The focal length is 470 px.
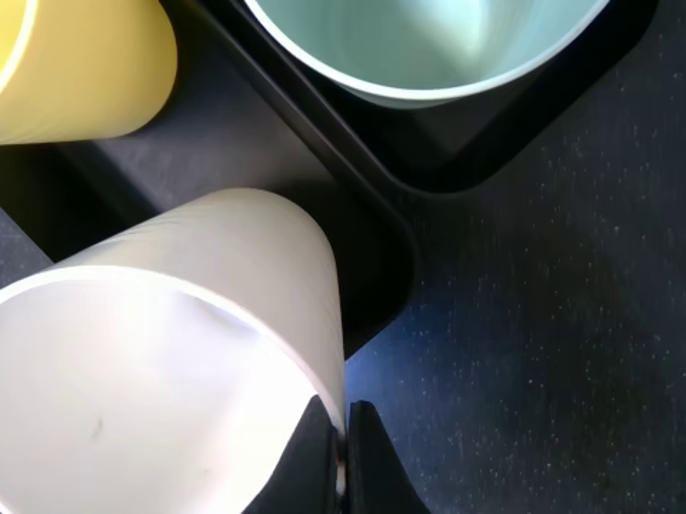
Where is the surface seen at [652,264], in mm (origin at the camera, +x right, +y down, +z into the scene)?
(111, 3, 168)

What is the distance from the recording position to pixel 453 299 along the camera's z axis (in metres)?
0.175

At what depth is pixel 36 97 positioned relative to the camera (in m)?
0.098

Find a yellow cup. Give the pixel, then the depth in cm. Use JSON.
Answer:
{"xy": [15, 70], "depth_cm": 8.6}

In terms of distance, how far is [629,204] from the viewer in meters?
0.165

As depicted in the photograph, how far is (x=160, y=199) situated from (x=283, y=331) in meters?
0.120

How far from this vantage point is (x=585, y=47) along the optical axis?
0.515ft

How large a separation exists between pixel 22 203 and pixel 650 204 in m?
0.232

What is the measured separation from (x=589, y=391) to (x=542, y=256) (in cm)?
5.7

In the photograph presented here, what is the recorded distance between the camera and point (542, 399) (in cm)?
18.1

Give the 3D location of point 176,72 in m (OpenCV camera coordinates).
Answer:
(-0.059, -0.066, 0.166)

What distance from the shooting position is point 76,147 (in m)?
0.174

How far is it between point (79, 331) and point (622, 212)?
0.570 feet

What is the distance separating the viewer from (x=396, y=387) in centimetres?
18.4

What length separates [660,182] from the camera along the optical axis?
0.533 feet

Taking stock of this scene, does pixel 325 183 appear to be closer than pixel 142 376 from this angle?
No

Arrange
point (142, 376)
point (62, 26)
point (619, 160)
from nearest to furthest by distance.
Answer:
point (62, 26)
point (142, 376)
point (619, 160)

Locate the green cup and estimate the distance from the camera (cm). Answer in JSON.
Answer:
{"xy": [428, 43], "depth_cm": 16.2}

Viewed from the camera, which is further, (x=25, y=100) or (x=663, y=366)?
(x=663, y=366)
